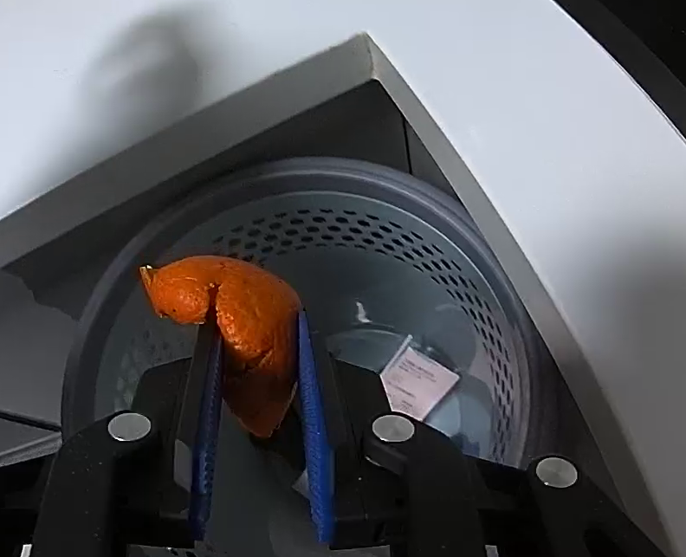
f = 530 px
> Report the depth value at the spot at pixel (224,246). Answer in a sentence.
Looking through the camera, the spot at pixel (224,246) is about 13.6 in away.
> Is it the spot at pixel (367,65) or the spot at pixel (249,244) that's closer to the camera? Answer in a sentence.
Between the spot at pixel (367,65) and the spot at pixel (249,244), the one more in the foreground is the spot at pixel (367,65).
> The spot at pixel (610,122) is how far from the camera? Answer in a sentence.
Seen from the camera, the spot at pixel (610,122) lies at a depth of 8.1 in.
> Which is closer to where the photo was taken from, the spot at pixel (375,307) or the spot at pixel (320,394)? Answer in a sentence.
Of the spot at pixel (375,307) and the spot at pixel (320,394), nearest the camera position is the spot at pixel (320,394).
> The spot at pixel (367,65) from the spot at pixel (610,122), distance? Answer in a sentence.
The Euclidean distance from the spot at pixel (367,65) to the spot at pixel (610,122) measures 5.1 in.
